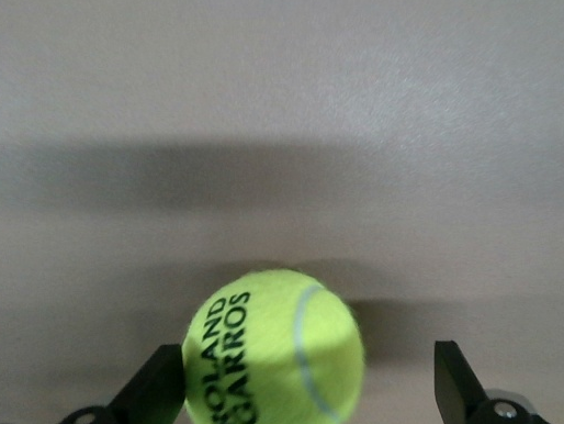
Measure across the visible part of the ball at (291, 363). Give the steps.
True size: about 6.1 cm
Edge pixels: (184, 370), (363, 360)
Apparent size = sqrt((363 - 184)^2 + (370 - 360)^2) = 179 px
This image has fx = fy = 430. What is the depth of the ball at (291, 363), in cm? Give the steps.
Distance = focal length * true size / apparent size = 430 * 6.1 / 179 = 14.7 cm
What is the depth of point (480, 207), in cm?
18.9
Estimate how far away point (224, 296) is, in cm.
15.2
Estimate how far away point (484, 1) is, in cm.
17.7
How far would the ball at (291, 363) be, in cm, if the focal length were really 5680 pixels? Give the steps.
Distance = focal length * true size / apparent size = 5680 * 6.1 / 179 = 193.6 cm
